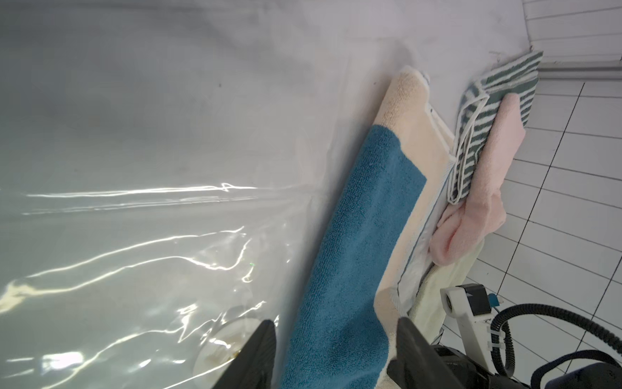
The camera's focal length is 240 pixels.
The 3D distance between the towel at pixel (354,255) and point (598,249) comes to 638 mm.
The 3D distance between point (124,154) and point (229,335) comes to 145 mm.
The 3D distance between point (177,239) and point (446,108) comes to 332 mm.
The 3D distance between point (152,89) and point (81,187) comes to 50 mm.
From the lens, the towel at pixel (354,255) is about 219 mm away.
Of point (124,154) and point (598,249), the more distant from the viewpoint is point (598,249).
